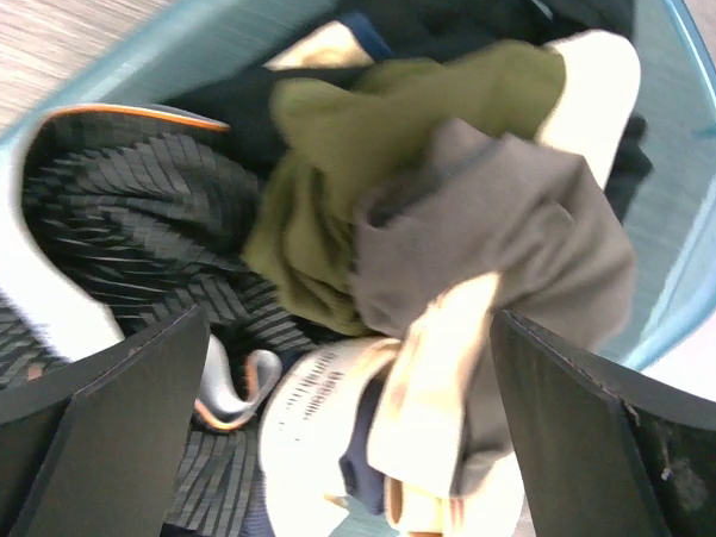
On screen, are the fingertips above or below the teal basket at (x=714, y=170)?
below
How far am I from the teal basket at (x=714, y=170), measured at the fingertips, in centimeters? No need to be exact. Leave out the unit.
21
